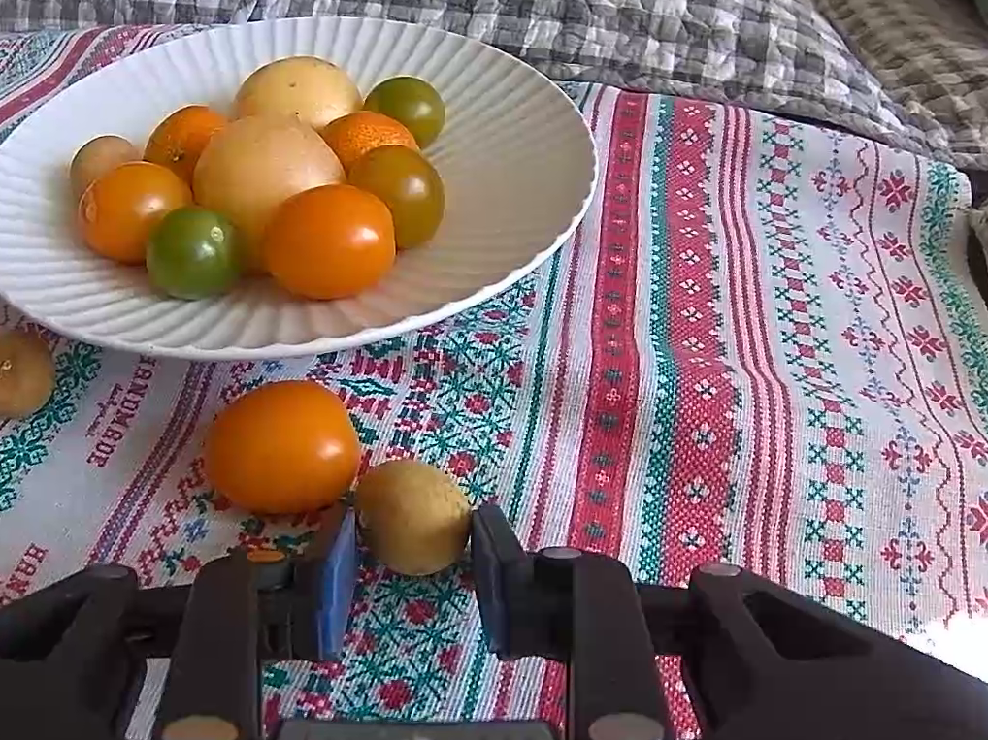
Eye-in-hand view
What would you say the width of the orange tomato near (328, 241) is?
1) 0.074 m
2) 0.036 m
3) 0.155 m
2)
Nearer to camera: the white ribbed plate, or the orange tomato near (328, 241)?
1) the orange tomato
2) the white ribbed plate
1)
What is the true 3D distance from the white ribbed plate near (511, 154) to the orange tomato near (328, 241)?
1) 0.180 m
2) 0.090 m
2)
